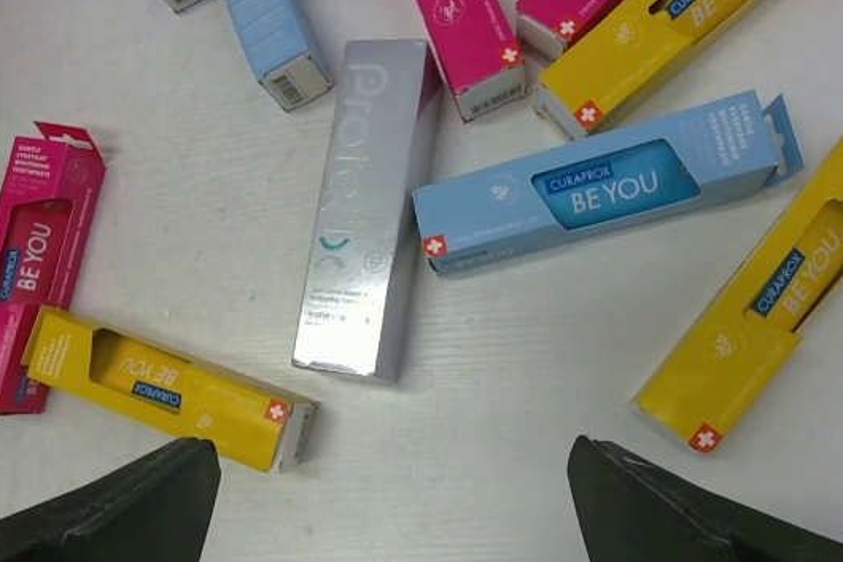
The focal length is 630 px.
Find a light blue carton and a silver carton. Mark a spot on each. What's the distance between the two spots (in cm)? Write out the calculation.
Light blue carton: at (710, 155), depth ≈ 27.0 cm
Silver carton: at (363, 255), depth ≈ 29.8 cm
Difference in the image plane ≈ 15.7 cm
Depth difference = 29.8 - 27.0 = 2.8 cm
Distance = sqrt(difference in the image plane^2 + depth difference^2) = sqrt(15.7^2 + 2.8^2) = 15.9 cm
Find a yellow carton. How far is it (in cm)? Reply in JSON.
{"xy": [735, 347], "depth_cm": 25.5}
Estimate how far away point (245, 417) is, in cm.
30.5
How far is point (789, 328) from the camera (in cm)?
26.6
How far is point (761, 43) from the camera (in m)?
0.302
